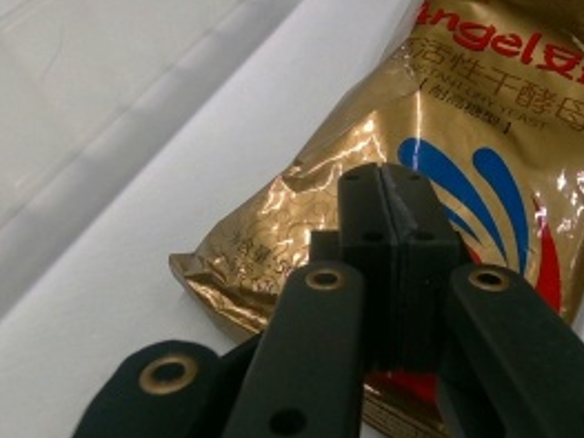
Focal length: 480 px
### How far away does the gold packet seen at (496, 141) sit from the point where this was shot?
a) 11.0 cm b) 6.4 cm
a

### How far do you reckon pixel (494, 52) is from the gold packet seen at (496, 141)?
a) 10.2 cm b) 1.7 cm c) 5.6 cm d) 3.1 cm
d

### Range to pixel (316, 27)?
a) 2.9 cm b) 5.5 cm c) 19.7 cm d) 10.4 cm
c

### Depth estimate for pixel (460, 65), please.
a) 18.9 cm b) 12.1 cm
b

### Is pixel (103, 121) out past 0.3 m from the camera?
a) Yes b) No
b

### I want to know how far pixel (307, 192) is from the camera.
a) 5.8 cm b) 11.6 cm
b

